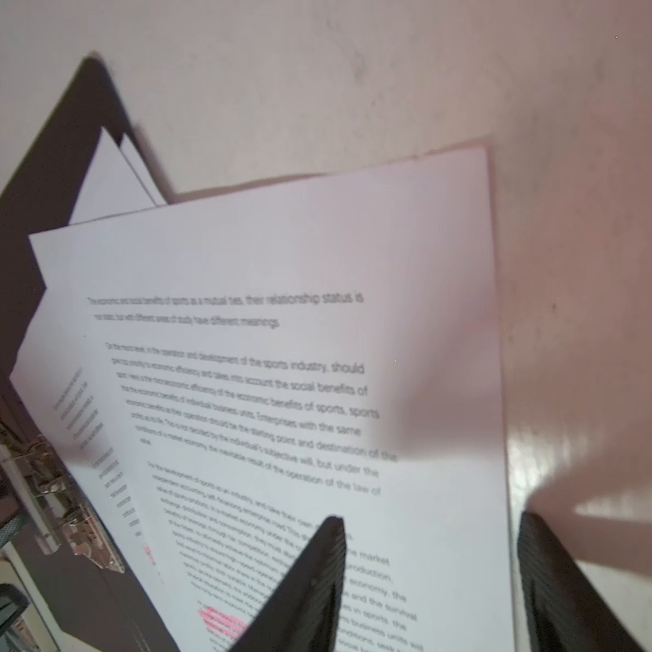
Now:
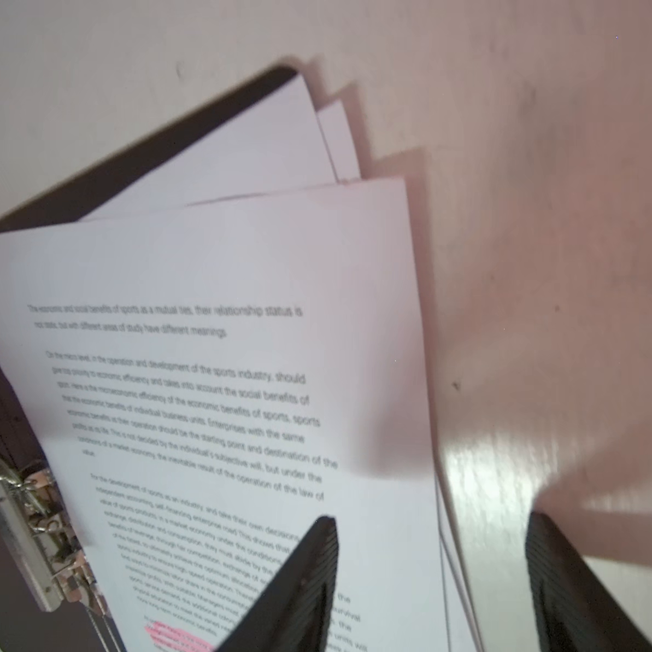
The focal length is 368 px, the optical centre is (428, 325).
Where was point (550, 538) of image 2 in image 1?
on the gripper
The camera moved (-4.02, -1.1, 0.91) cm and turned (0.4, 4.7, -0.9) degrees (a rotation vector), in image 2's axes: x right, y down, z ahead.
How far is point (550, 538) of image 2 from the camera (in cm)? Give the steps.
In image 1: it moves with the camera, so can't triangulate
Estimated depth ≈ 8.1 cm
